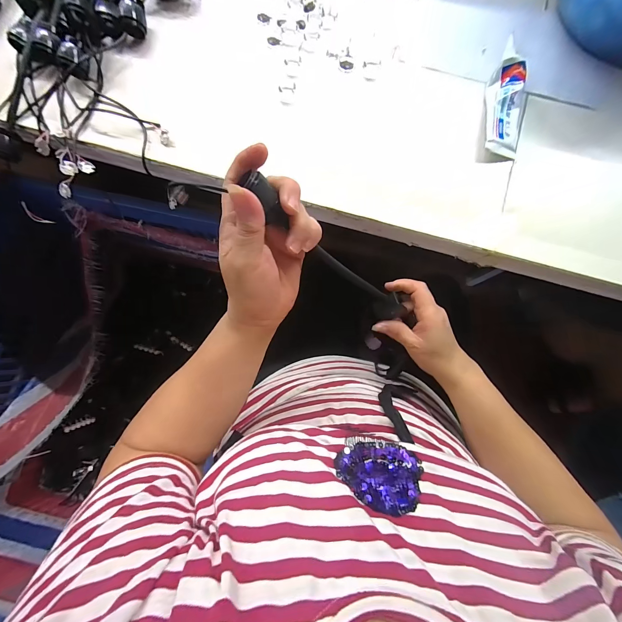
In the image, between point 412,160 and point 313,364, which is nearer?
point 412,160

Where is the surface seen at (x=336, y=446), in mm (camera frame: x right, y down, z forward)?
(22, 117, 239)

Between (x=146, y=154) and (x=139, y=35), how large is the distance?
0.528 ft

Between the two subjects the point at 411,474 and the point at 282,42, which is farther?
the point at 282,42

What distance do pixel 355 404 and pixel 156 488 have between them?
19.4 cm

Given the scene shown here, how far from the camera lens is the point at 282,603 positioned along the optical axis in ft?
0.465

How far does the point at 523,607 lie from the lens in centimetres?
16.3

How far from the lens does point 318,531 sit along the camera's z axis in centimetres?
17.5

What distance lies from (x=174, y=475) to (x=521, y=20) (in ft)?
1.952

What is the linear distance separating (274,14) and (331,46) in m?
0.083

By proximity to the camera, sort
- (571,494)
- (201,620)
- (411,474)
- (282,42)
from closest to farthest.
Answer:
(201,620)
(411,474)
(571,494)
(282,42)

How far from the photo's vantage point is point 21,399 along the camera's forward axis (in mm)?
706

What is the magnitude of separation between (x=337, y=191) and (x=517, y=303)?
974 mm

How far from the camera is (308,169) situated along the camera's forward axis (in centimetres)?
34.6

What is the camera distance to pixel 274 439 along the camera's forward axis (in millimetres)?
234

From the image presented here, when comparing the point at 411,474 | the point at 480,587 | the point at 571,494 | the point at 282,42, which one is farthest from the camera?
the point at 282,42

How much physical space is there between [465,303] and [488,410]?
0.835 metres

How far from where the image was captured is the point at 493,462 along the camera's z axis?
31.5cm

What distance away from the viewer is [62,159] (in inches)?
12.43

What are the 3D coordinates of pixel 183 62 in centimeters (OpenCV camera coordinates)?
(-15.7, -30.6, 34.2)

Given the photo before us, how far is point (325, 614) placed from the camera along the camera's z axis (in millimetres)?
141

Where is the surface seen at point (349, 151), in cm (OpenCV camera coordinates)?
(4.8, -19.8, 34.5)

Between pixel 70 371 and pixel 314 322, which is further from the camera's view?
pixel 70 371
